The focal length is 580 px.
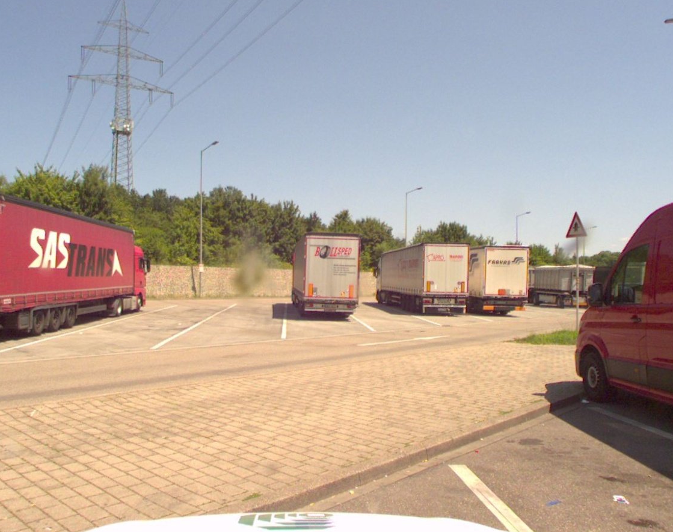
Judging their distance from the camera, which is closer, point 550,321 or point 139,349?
point 139,349

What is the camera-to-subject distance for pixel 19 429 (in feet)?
17.9

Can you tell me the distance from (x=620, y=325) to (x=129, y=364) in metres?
8.77

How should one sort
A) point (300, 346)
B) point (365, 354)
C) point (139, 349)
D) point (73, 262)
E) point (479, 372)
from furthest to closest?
point (73, 262) > point (300, 346) > point (139, 349) > point (365, 354) > point (479, 372)

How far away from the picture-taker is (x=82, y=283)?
20.6m

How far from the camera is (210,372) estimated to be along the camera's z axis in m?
10.4

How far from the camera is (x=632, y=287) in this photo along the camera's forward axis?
801 centimetres

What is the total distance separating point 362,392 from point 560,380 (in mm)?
3498

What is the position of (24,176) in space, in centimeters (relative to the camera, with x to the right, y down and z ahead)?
(-2370, -670, 4198)

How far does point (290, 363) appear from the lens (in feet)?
39.1

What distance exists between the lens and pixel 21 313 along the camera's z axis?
1554cm

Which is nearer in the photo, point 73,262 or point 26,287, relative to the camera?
point 26,287

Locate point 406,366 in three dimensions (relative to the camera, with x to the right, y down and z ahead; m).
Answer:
(1.19, 1.81, 10.70)

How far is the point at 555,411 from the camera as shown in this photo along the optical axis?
25.1 ft

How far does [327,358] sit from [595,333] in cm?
591

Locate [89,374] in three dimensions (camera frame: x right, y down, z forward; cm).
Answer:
(-463, 198, 1031)

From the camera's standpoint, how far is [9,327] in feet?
51.6

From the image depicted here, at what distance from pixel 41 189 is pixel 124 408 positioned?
133 ft

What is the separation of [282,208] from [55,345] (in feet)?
155

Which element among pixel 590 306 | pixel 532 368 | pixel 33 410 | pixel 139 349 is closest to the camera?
pixel 33 410

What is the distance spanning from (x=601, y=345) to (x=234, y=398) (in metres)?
4.96

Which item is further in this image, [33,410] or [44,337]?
[44,337]

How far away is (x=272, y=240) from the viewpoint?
59218 millimetres
